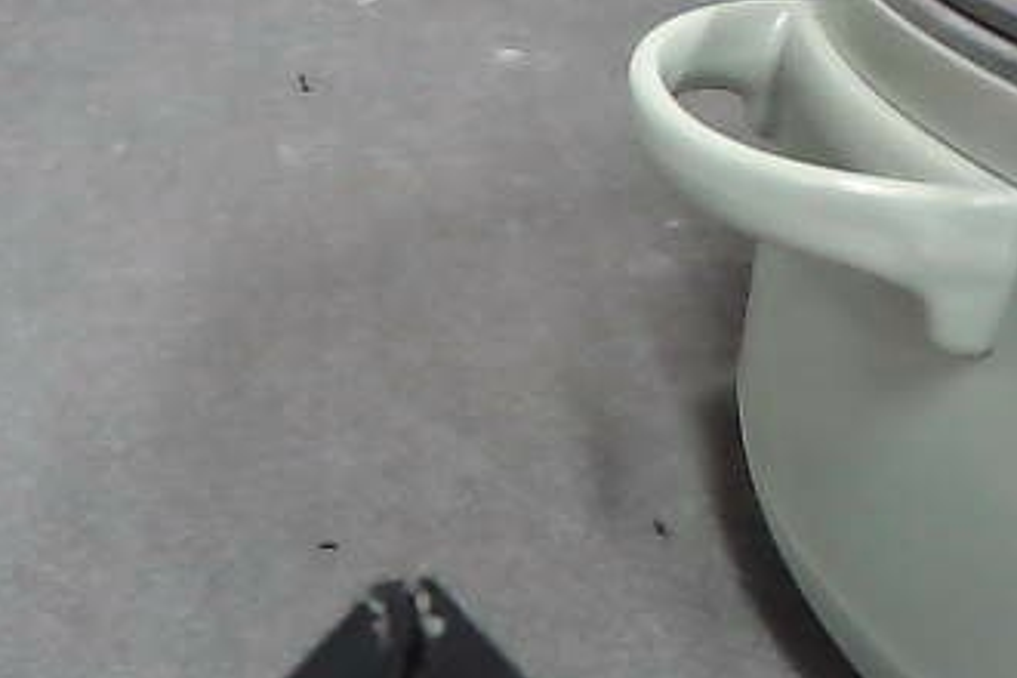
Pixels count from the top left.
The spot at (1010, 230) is 12 cm above the table.
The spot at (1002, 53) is 14 cm above the table.
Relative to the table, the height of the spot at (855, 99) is 12 cm.
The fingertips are 11 cm off the table.
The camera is 21 cm above the table.
